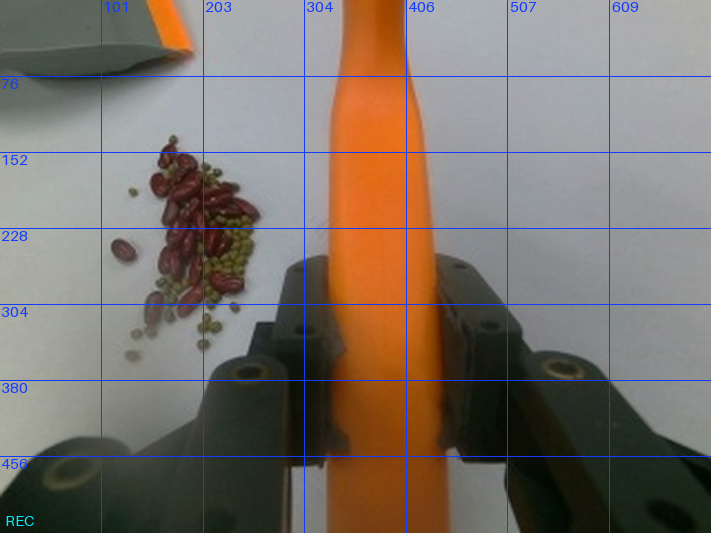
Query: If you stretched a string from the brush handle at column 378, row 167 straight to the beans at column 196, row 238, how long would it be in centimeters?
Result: 14 centimetres.
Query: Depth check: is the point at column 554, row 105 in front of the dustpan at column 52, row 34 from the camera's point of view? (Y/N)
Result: Y.
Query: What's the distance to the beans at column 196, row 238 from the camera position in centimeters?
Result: 22 centimetres.
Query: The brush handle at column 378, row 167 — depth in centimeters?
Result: 10 centimetres.
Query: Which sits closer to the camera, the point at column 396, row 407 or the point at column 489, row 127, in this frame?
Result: The point at column 396, row 407.
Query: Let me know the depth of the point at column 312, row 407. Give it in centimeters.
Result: 8 centimetres.
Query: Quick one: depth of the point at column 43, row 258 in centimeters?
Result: 23 centimetres.
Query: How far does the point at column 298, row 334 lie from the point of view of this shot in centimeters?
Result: 8 centimetres.
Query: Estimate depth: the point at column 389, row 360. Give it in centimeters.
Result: 9 centimetres.
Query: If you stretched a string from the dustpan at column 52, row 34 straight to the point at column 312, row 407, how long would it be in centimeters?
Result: 36 centimetres.
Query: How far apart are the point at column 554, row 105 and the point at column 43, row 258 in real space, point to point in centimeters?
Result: 26 centimetres.
